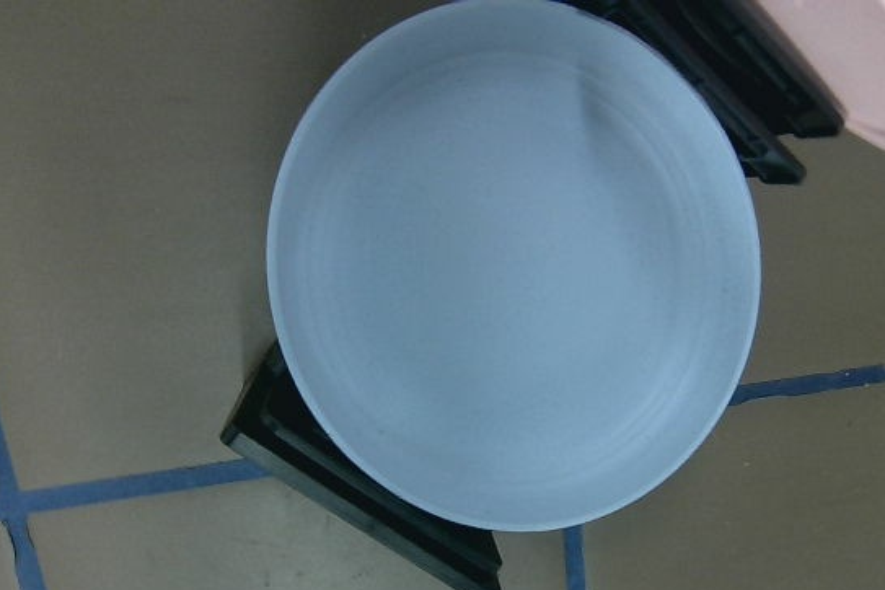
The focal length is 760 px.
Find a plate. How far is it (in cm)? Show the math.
Pixel: (515, 251)
Edge pixels: (268, 265), (758, 265)
Apparent size = 758 − 268 = 490 px
True size ≈ 19.5 cm
Distance from the camera = focal length × true size / apparent size = 760 × 19.5 / 490 = 30.2 cm
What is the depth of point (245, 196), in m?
0.307
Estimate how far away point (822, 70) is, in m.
0.271
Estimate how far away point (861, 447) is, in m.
0.407
